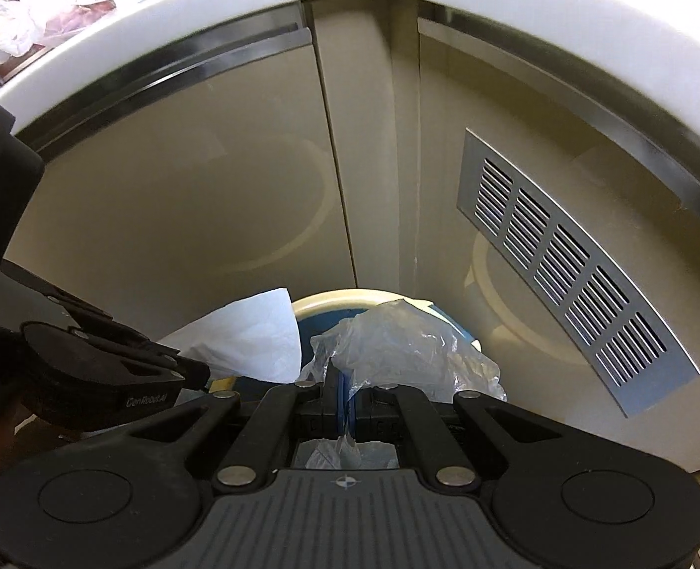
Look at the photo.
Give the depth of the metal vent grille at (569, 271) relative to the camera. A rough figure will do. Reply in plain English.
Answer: Along the camera's viewing axis, the metal vent grille at (569, 271) is 8in out.
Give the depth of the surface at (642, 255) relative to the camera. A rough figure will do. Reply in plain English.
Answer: Along the camera's viewing axis, the surface at (642, 255) is 6in out.
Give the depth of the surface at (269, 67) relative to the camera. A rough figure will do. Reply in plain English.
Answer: Along the camera's viewing axis, the surface at (269, 67) is 10in out.
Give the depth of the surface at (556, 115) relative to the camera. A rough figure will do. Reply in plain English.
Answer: Along the camera's viewing axis, the surface at (556, 115) is 7in out.
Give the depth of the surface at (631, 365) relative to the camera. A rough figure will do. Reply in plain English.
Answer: Along the camera's viewing axis, the surface at (631, 365) is 7in out.
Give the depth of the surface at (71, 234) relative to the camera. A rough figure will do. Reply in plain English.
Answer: Along the camera's viewing axis, the surface at (71, 234) is 11in out.
